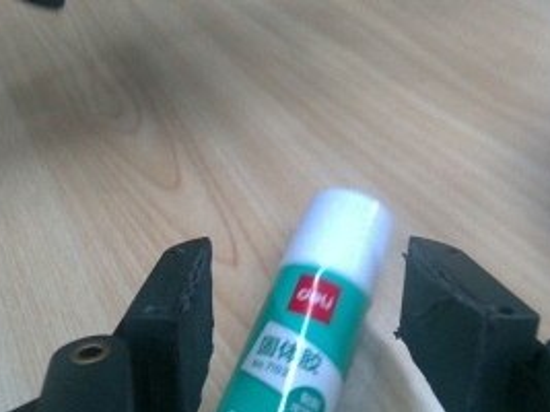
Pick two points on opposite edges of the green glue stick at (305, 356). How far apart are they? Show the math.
Actual span ≈ 2.4 cm
Endpoints: (251, 334), (346, 374)
Apparent span = sqrt((346 - 251)^2 + (374 - 334)^2) = 103 px
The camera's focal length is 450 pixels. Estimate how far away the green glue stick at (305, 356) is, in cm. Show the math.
Distance from the camera = focal length * actual span / apparent span = 450 * 2.4 / 103 = 10.5 cm
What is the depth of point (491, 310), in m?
0.069
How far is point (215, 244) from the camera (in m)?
0.144
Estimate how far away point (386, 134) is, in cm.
16.6
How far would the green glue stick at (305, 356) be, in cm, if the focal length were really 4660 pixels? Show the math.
Distance from the camera = focal length * actual span / apparent span = 4660 * 2.4 / 103 = 108.6 cm
